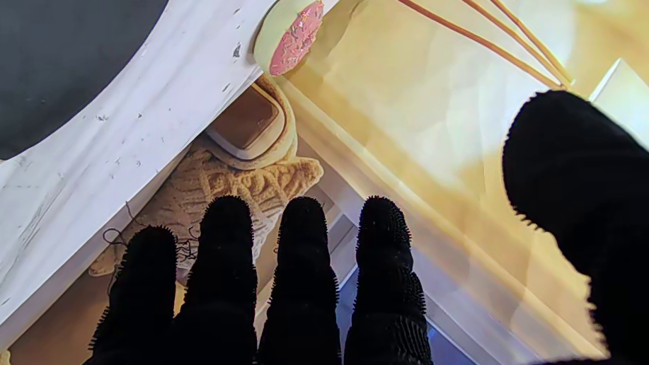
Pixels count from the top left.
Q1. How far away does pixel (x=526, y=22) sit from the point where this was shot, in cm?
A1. 67.3 centimetres

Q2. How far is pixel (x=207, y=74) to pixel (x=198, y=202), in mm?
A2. 236 millimetres

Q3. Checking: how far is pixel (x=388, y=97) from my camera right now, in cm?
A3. 59.8 centimetres

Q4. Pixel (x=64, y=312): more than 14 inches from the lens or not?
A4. yes

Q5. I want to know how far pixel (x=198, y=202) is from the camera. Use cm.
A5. 51.7 centimetres

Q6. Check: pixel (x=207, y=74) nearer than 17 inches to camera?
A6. yes

